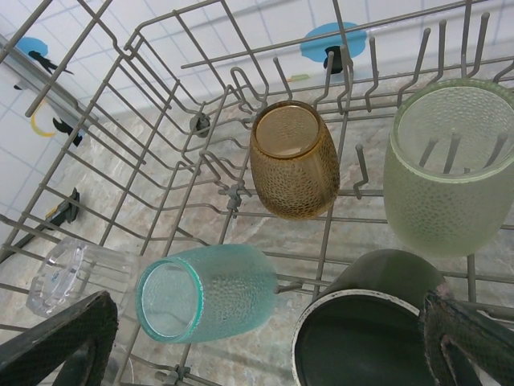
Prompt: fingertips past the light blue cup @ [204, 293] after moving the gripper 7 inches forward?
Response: yes

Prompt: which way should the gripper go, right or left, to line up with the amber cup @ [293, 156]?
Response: right

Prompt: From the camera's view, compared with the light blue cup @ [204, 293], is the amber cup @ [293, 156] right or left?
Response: right

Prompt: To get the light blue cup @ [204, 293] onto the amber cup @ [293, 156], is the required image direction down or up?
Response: up

